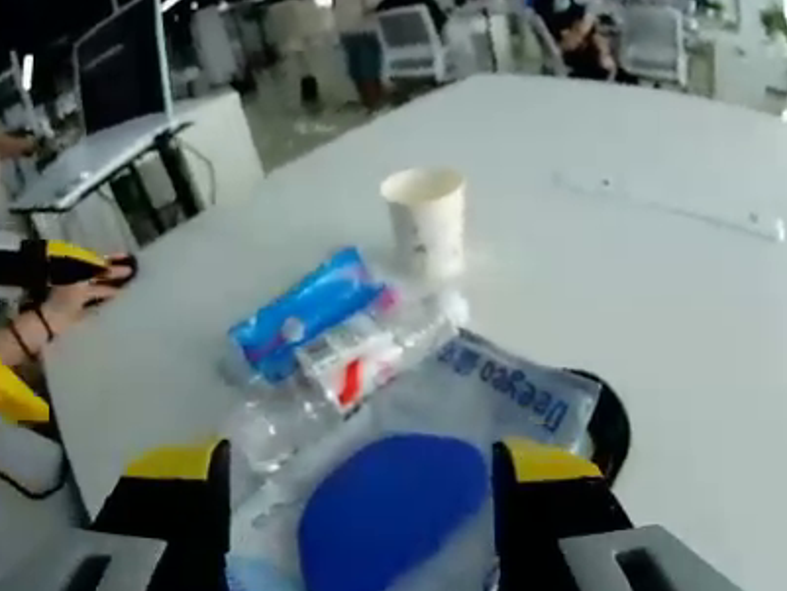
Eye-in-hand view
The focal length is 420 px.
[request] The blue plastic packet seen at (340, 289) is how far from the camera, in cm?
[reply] 33.3
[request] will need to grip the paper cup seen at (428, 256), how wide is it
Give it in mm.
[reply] 59
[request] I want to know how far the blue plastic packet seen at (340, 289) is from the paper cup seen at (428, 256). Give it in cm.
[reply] 8.0
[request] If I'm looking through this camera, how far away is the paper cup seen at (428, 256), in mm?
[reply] 348
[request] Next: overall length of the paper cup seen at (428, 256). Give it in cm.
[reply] 9.9
